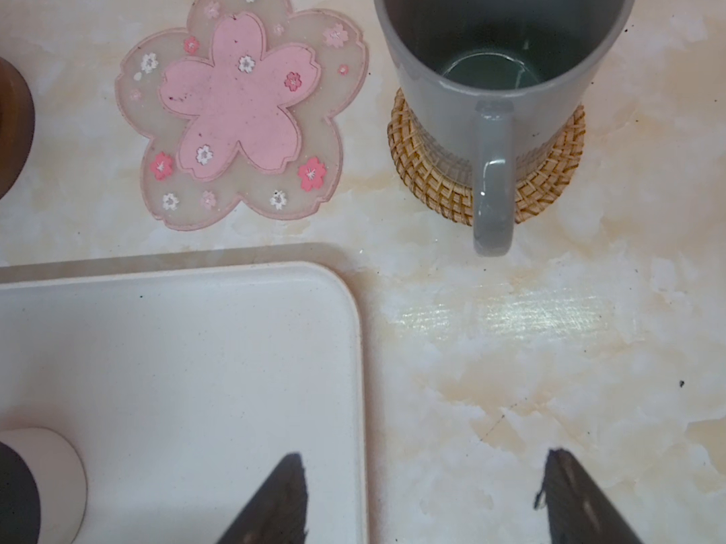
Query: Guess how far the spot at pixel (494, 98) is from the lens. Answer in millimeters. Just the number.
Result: 123
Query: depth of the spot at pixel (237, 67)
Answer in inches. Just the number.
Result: 10.8
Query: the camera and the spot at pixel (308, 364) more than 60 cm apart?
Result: Nope.
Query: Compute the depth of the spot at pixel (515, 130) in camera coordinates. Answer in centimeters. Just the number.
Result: 14.1
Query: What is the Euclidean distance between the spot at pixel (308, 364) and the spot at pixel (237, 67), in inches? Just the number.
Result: 6.6
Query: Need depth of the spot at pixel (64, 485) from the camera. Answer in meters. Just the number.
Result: 0.262
